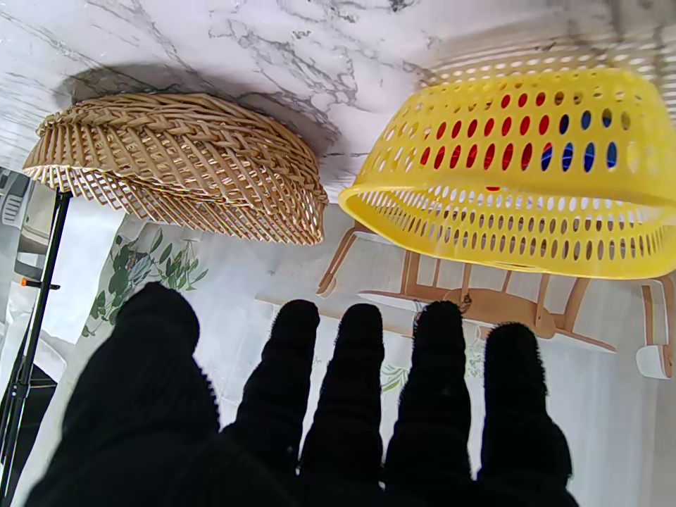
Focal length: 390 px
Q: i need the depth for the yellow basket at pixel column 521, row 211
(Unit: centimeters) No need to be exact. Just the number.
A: 28
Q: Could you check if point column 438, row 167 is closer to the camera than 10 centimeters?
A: Nope.
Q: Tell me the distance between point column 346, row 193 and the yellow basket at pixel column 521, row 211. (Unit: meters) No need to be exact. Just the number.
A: 0.15
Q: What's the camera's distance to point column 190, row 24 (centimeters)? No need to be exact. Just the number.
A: 20
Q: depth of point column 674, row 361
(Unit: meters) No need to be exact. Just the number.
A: 0.59
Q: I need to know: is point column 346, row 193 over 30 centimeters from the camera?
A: Nope.
